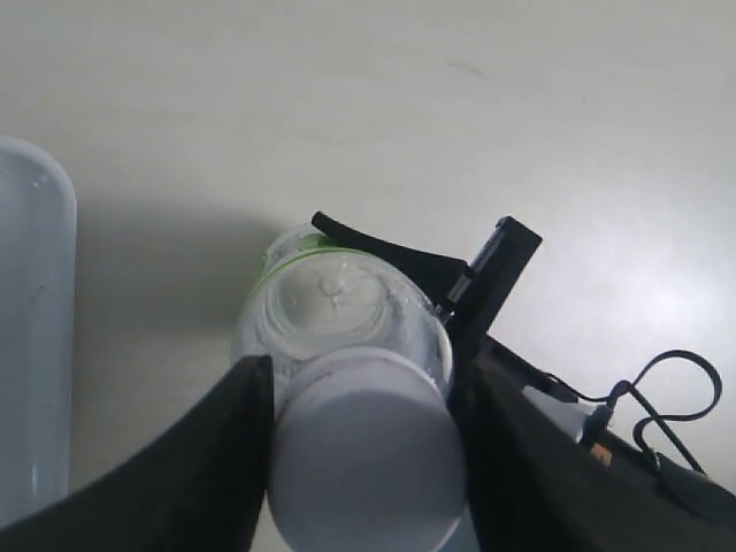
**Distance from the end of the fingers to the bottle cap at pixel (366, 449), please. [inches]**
I estimate 1.0 in.

